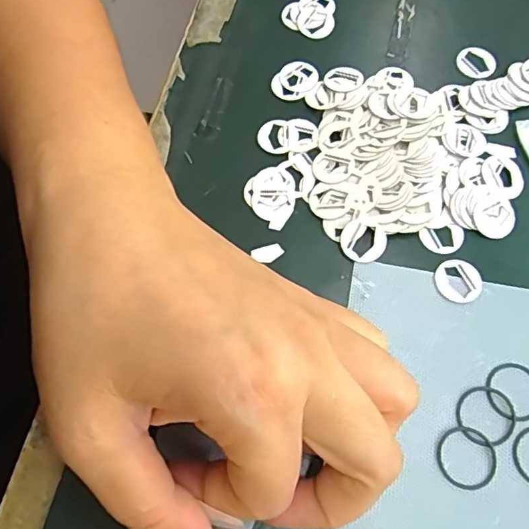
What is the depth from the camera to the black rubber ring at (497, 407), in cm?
18.7
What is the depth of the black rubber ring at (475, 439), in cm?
18.2
